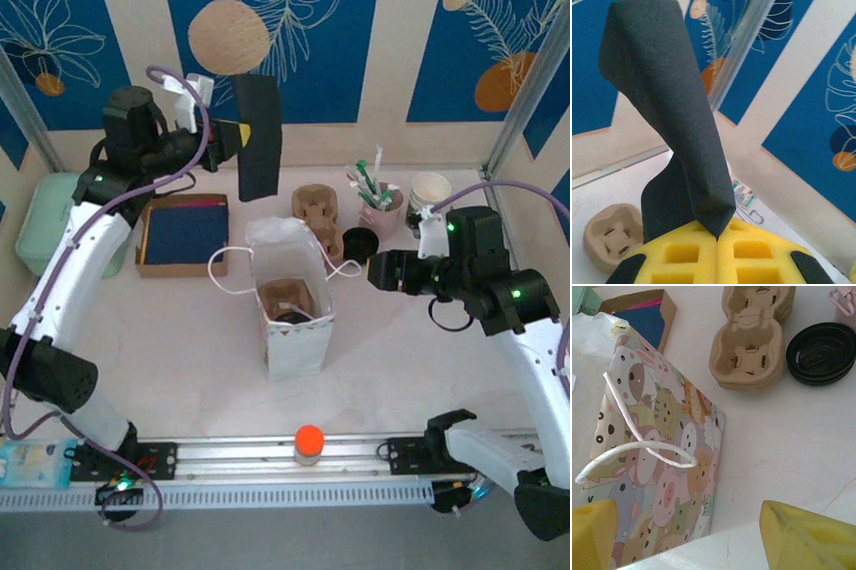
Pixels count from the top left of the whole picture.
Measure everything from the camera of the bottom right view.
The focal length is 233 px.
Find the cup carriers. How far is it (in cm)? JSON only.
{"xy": [752, 339], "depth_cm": 36.9}
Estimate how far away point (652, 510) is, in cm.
22.0
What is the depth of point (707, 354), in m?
0.471
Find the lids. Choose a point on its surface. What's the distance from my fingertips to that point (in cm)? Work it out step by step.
Where the fingertips would meet: at (688, 511), depth ≈ 9.4 cm
Lids: at (822, 350), depth ≈ 34.3 cm
Forward = object depth − fingertip depth = 34.3 − 9.4 = 24.9 cm
Right of the fingertips ≈ 20.2 cm
Down from the fingertips ≈ -14.9 cm
Distance = √(forward² + right² + down²) = √(24.9² + 20.2² + (-14.9)²) = 35.4 cm
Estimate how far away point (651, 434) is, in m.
0.211
